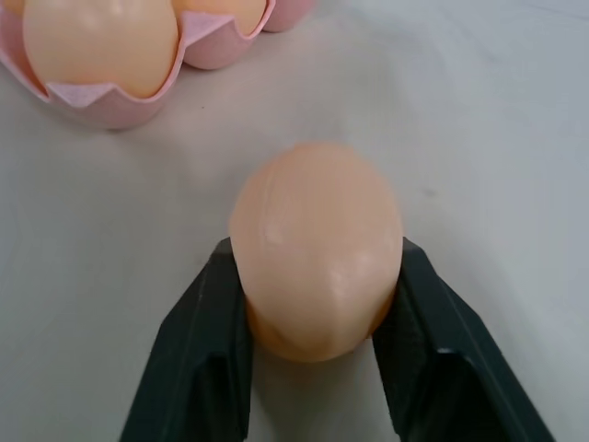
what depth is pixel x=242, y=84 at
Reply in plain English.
Looking through the camera, pixel x=242, y=84 is about 13.9cm away.

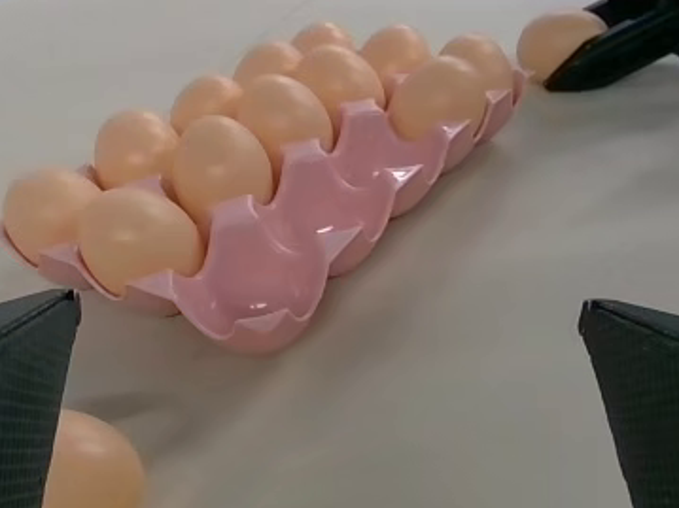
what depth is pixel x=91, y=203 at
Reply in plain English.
Looking through the camera, pixel x=91, y=203 is about 25.1cm away.

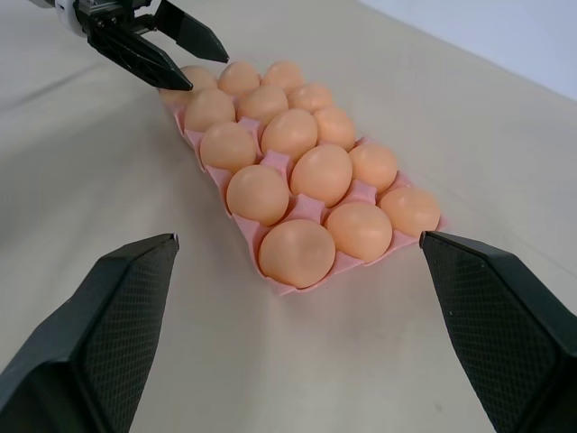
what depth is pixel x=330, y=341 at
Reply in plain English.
Looking through the camera, pixel x=330, y=341 is about 20.3cm away.

